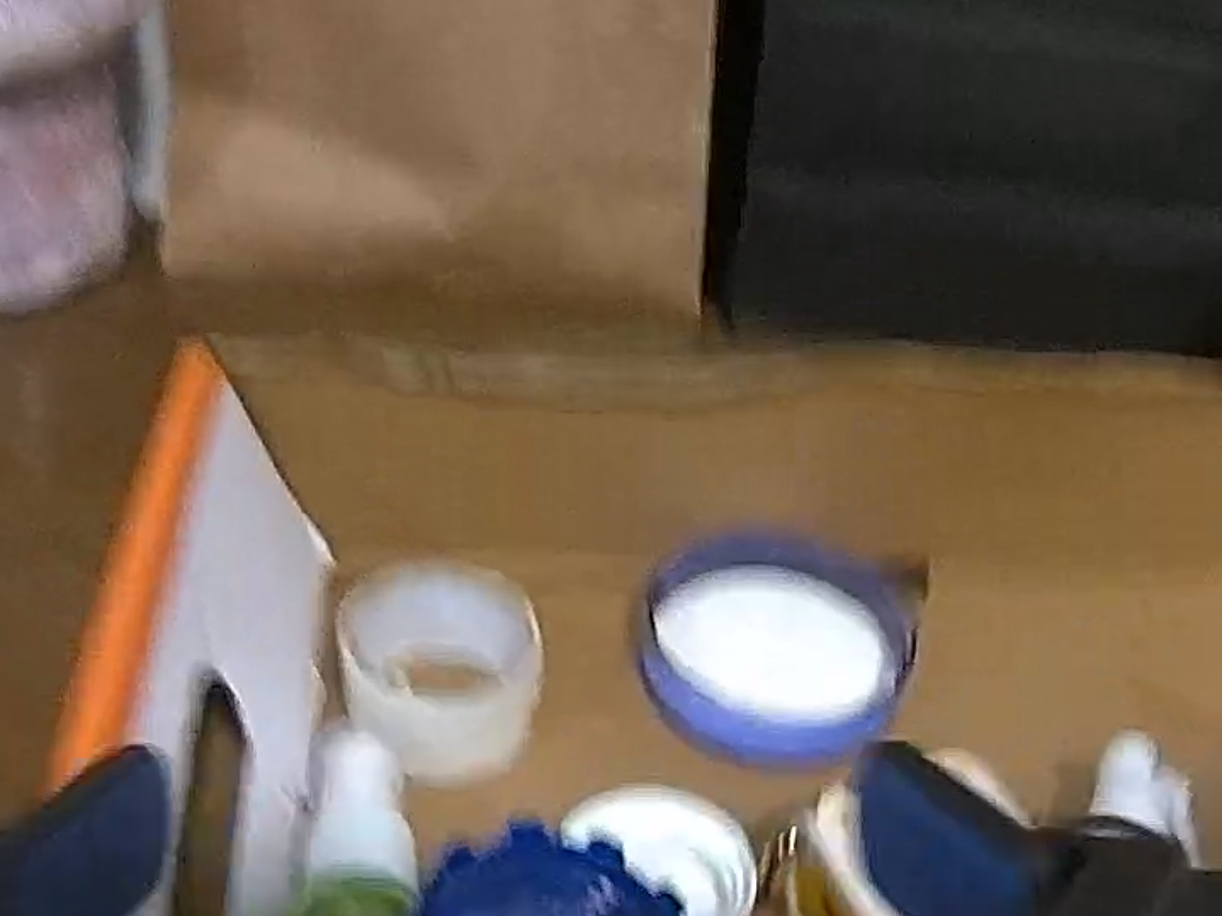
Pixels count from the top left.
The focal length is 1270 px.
With the purple-rimmed lid as the goal, is the required motion of the open cardboard box seen at x=1037, y=508 to the left or to the right in the image?
=> left
width of the purple-rimmed lid less than 5 cm? True or false?
=> false
